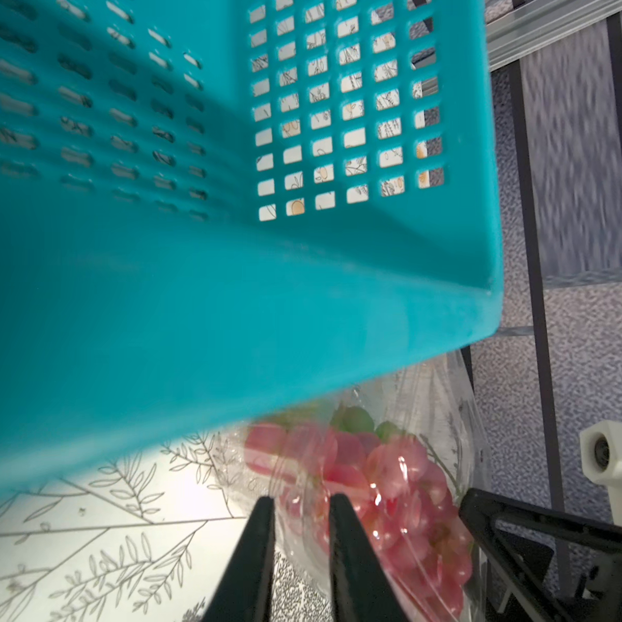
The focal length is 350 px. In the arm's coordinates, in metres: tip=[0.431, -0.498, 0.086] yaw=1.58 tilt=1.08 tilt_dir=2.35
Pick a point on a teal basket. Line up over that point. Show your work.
Teal basket: pixel (187, 147)
Spot straight below the gripper: (169, 473)
Gap right in the picture ≈ -0.005 m (measured parallel to the ground, though from here the point appears right of the landing spot)
Gap up in the picture ≈ 0.120 m
Picture right, in the arm's axes = (cos(yaw), sin(yaw)) = (cos(1.58), sin(1.58)) = (-0.009, 1.000)
Picture up, in the arm's axes = (-sin(yaw), cos(yaw)) = (-1.000, -0.009)
Move = gap right · picture right + gap up · picture up = -0.005 · (-0.009, 1.000) + 0.120 · (-1.000, -0.009) = (-0.120, -0.006) m
Goal = tip + move = (0.431, -0.498) + (-0.120, -0.006) = (0.311, -0.504) m
Distance to move = √((-0.120)² + (-0.006)²) = 0.120 m
Lined up before the move (within 0.02 m)? 0.120 ≥ 0.02, so no
